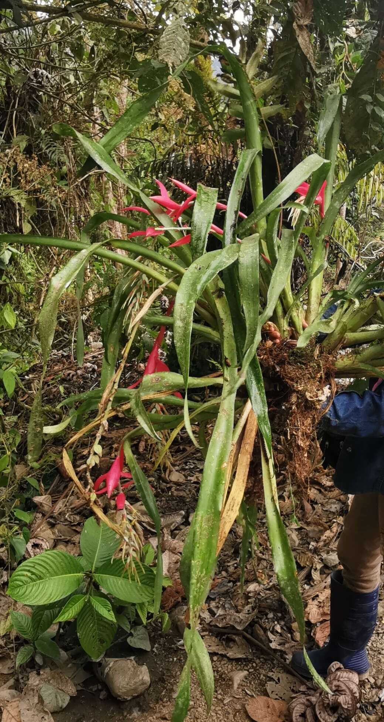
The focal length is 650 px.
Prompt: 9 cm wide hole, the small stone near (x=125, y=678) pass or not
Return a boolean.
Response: false

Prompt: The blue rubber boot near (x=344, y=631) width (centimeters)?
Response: around 12 cm

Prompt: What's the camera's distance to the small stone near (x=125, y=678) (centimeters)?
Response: around 192 cm

